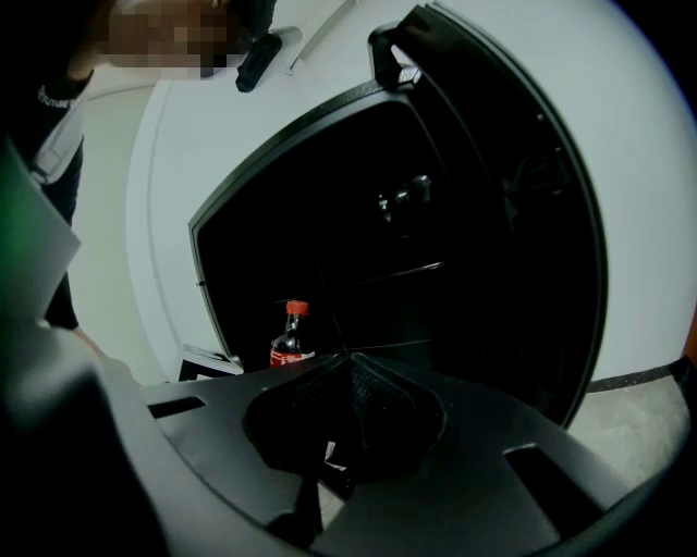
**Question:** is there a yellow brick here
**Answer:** no

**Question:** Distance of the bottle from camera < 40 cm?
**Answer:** yes

